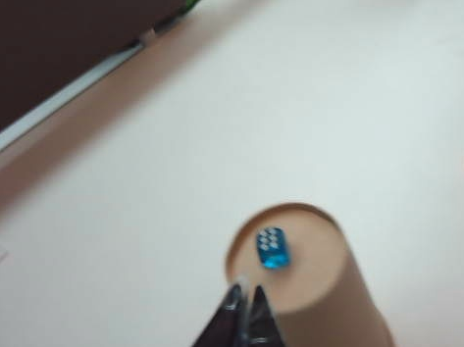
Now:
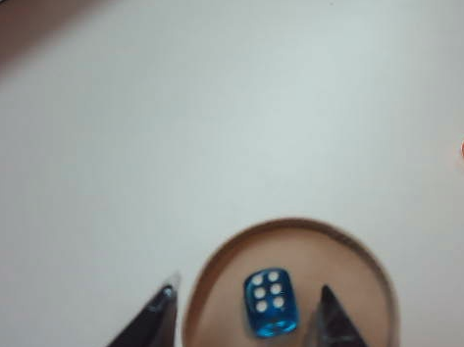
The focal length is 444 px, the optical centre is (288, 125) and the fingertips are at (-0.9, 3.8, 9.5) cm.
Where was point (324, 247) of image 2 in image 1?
[312, 220]
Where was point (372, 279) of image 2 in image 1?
[336, 237]
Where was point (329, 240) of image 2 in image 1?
[315, 217]
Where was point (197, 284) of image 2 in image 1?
[236, 241]
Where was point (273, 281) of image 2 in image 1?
[272, 234]
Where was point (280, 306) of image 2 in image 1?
[275, 247]
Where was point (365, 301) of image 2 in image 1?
[330, 249]
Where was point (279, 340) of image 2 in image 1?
[278, 270]
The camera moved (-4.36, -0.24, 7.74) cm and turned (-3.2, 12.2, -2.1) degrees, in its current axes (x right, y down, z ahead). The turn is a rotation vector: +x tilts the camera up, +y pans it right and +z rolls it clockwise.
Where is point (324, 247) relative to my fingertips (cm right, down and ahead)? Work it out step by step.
In image 1: (312, 220)
Lens distortion: small
With the camera's turn undone = (312, 220) rotated by (3.2, -12.2, 2.1) degrees = (214, 194)
Disparity in x = 214 - 324 = -110 px
Pixels from centre = 214 - 288 = -74 px
Depth = (focal length × move right - pixels from centre × move ahead) / disparity = (444 × (-4.36) - (-74) × 7.74) / (-110) = (-1935.84 - (-572.76)) / (-110) = -1363.08 / (-110) = 12.4 cm
Right of the camera = (x - centre x) × depth / focal length = (324 - 288) × 12.4 / 444 = 1.0 cm
Down from the camera = (y - centre y) × depth / focal length = (247 - 125) × 12.4 / 444 = 3.4 cm
Offset = (right, down, depth) - fingertips = (1.0, 3.4, 12.4) - (-0.9, 3.8, 9.5) = (1.9, -0.4, 2.9) cm
Between the fingers? no
